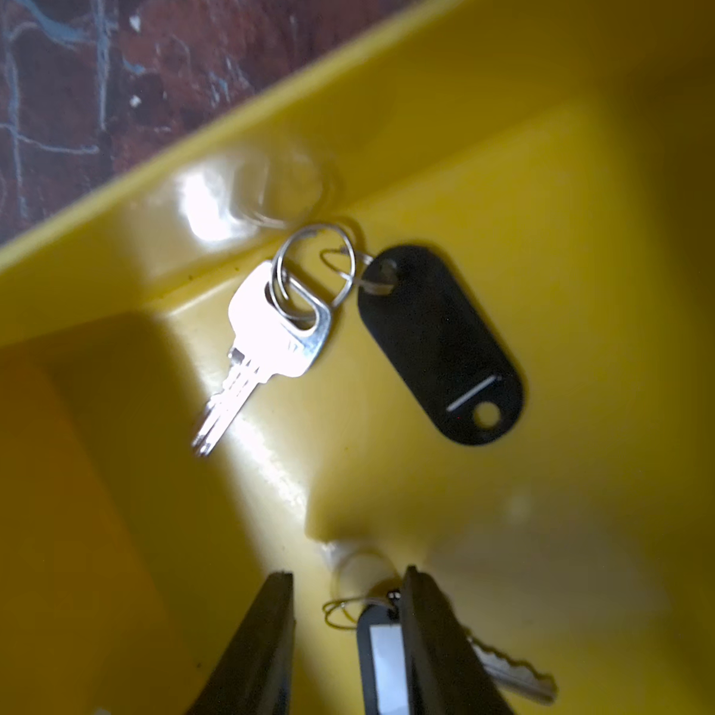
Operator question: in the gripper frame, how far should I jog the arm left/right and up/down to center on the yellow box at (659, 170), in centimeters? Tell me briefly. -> Go 6.5 centimeters to the right and 8.3 centimeters up.
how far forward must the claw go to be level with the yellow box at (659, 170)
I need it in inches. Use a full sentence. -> The gripper's remaining advance to be level with the yellow box at (659, 170) is 1.2 inches.
